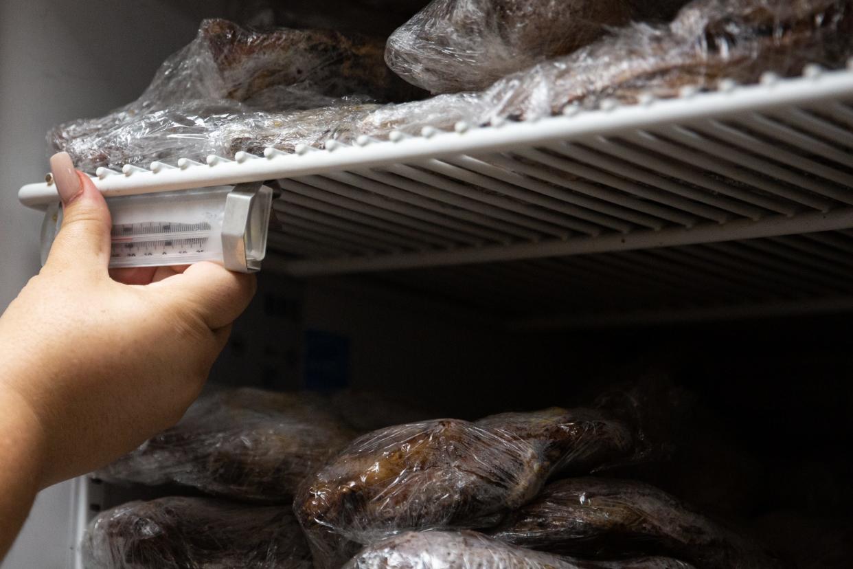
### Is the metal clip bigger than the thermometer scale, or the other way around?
the thermometer scale

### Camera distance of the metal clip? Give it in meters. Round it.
0.71 metres

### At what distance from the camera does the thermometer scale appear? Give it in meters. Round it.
0.74 metres

